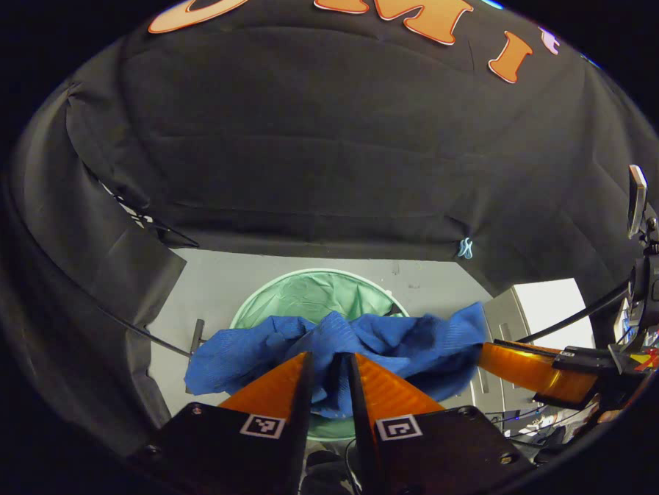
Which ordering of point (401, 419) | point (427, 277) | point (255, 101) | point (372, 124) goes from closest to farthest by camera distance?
point (401, 419) < point (255, 101) < point (372, 124) < point (427, 277)

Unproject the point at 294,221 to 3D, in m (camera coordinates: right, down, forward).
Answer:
(-0.131, -0.109, 0.859)

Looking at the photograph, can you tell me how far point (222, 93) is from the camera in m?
0.390

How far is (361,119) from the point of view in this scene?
0.518 meters

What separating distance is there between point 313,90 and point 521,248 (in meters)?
1.157

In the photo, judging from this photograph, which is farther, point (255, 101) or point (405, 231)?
point (405, 231)

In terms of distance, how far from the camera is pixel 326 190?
2.388 ft

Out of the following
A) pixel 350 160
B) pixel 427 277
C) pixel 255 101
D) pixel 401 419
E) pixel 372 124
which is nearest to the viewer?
pixel 401 419

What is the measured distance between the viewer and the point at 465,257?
3.666ft

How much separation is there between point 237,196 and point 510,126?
0.874 m

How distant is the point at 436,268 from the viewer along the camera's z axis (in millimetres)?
1144

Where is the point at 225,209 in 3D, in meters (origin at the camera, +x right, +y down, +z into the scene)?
(-0.370, -0.156, 0.767)

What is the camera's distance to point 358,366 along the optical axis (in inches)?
4.97

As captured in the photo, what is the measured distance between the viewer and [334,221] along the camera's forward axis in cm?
86.9

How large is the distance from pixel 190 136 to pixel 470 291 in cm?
141.3

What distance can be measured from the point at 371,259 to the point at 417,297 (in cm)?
30.6

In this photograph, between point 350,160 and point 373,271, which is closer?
point 350,160

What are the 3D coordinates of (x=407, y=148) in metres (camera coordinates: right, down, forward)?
(0.216, -0.317, 0.584)

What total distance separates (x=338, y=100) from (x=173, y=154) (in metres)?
0.489

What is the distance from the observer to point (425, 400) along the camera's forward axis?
81 millimetres

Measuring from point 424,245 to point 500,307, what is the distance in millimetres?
577

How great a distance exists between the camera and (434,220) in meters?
0.857

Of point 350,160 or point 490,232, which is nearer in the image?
point 350,160
